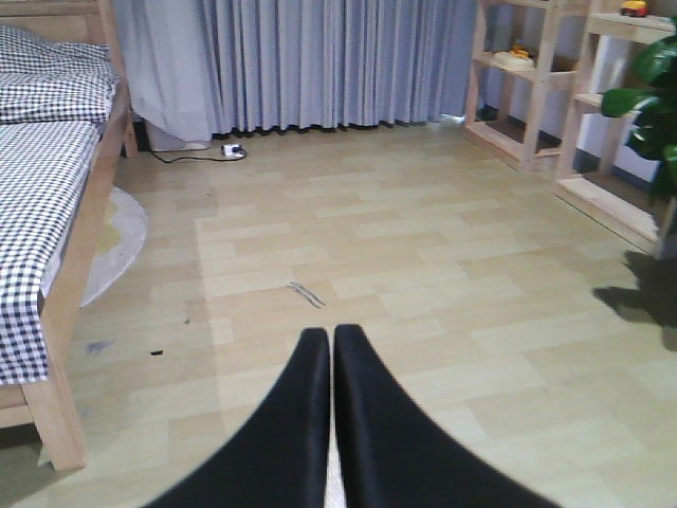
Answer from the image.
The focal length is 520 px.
Which sits in front relative to the camera, the spot at (363, 233) or the spot at (586, 159)? Answer in a sentence.
=> From the camera's viewpoint, the closer of the spot at (363, 233) and the spot at (586, 159) is the spot at (363, 233).
Checking: how far is the spot at (363, 233) from the spot at (367, 320) (cm)? Answer in a sentence.
=> The vector from the spot at (363, 233) to the spot at (367, 320) has a length of 57 cm.
Find the distance between the spot at (367, 320) and the camera. I need it in cm. Answer in a sentence.
=> The range from the camera to the spot at (367, 320) is 163 cm.
How far back from the lens is the spot at (32, 433) (cm)? Tell me briefly.
=> The depth at the spot at (32, 433) is 114 cm.
What's the distance from my viewpoint to the spot at (272, 348) (cm)? Answer in a sentence.
=> Relative to the camera, the spot at (272, 348) sits at a depth of 150 cm.
Which object, the spot at (169, 76) or the spot at (354, 42), has more distance to the camera? Answer in a sentence.
=> Measured from the camera, the farther of the spot at (169, 76) and the spot at (354, 42) is the spot at (354, 42).
